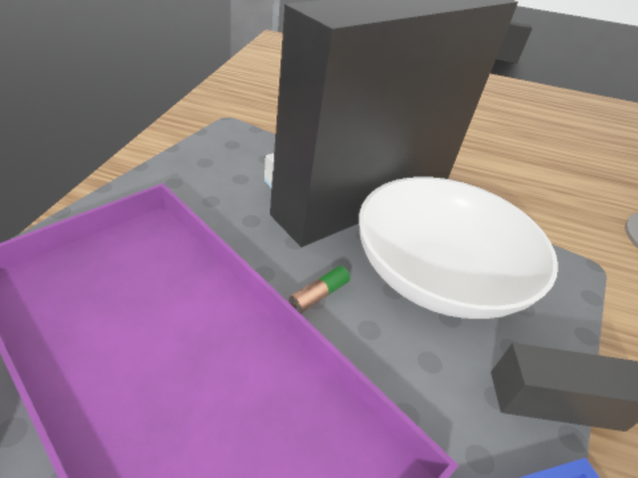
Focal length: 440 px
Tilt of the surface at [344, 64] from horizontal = 90°
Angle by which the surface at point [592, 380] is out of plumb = 90°
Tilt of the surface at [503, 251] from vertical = 49°
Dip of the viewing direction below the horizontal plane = 42°
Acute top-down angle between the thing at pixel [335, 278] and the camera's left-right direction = 44°
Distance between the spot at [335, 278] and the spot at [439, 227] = 5in
